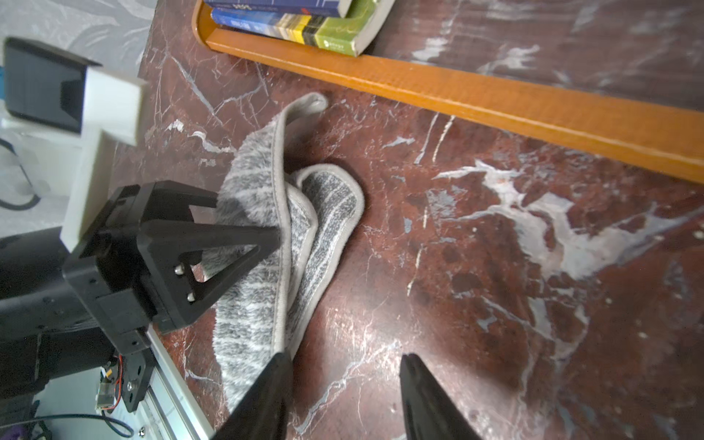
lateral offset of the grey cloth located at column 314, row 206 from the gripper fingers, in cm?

Looks like 2.4cm left.

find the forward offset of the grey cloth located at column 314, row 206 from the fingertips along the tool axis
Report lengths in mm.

Approximately 110mm.

